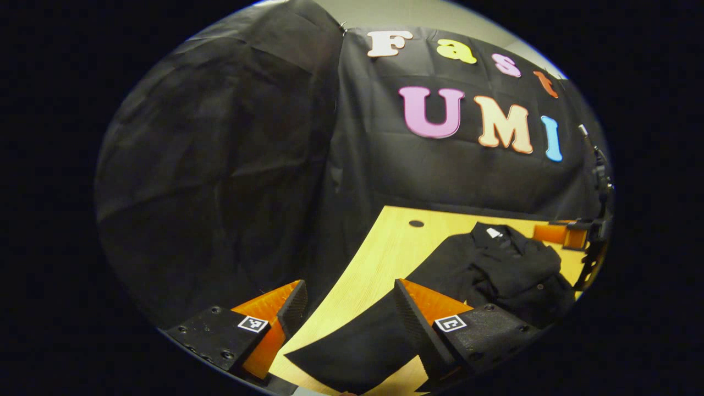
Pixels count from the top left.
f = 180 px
<question>What's the 3D distance the wooden table near (385,247) to the point at (286,205)?
A. 407 mm
B. 583 mm
C. 284 mm</question>
<answer>C</answer>
<question>What's the 3D distance the point at (452,149) to the point at (435,179)?
A. 89 mm
B. 179 mm
C. 44 mm
D. 361 mm</question>
<answer>B</answer>
<question>What's the 3D distance the point at (242,172) to the point at (235,229)?
A. 128 mm
B. 182 mm</question>
<answer>A</answer>
<question>What's the 3D distance the point at (402,247) to the point at (257,176)?
A. 266 mm
B. 789 mm
C. 382 mm
D. 549 mm</question>
<answer>C</answer>
<question>Is the point at (435,179) or the point at (402,247) the nearer one?
A. the point at (435,179)
B. the point at (402,247)</question>
<answer>B</answer>
<question>From where this photo was taken, how far away is the wooden table near (385,247)?
A. 399 mm
B. 212 mm</question>
<answer>A</answer>
<question>I need to know which is nearer the camera, the point at (242,172) or the point at (452,149).
A. the point at (452,149)
B. the point at (242,172)</question>
<answer>B</answer>
